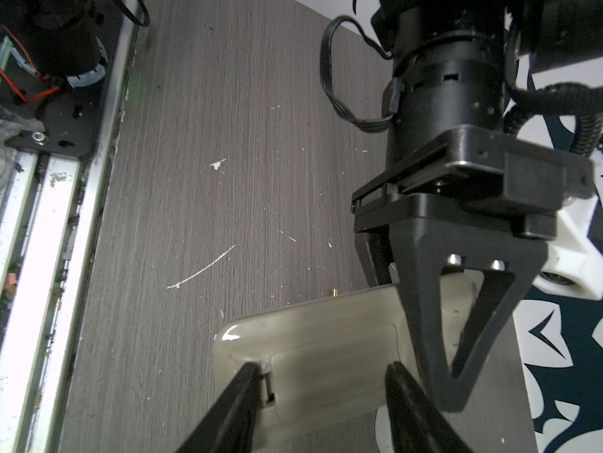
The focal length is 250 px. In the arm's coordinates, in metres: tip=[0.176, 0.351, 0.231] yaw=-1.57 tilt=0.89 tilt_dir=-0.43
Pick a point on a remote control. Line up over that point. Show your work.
Remote control: pixel (323, 333)
Going straight down, the gripper lands at: (312, 371)
Gap right in the image: about 0.004 m
Gap up in the image: about 0.014 m
Image right, in the arm's axes = (cos(yaw), sin(yaw)) = (cos(-1.57), sin(-1.57)) = (0.001, -1.000)
Image up, in the arm's axes = (-sin(yaw), cos(yaw)) = (1.000, 0.001)
Move = gap right * image right + gap up * image up = 0.004 * (0.001, -1.000) + 0.014 * (1.000, 0.001) = (0.014, -0.004) m
New position = tip + move = (0.176, 0.351) + (0.014, -0.004) = (0.190, 0.347) m
Distance to move = sqrt(0.014^2 + (-0.004)^2) = 0.015 m
Lined up to begin with (within 0.02 m)? 0.015 < 0.02, so yes
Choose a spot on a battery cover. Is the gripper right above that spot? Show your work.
Battery cover: pixel (331, 364)
Going straight down, the gripper lands at: (312, 371)
Gap right in the image: about 0.007 m
Gap up in the image: about 0.002 m
Image right, in the arm's axes = (cos(yaw), sin(yaw)) = (cos(-1.57), sin(-1.57)) = (0.001, -1.000)
Image up, in the arm's axes = (-sin(yaw), cos(yaw)) = (1.000, 0.001)
Move = gap right * image right + gap up * image up = 0.007 * (0.001, -1.000) + 0.002 * (1.000, 0.001) = (0.002, -0.007) m
New position = tip + move = (0.176, 0.351) + (0.002, -0.007) = (0.178, 0.344) m
Distance to move = sqrt(0.002^2 + (-0.007)^2) = 0.007 m
Lined up (within 0.02 m)? 0.007 < 0.02, so yes
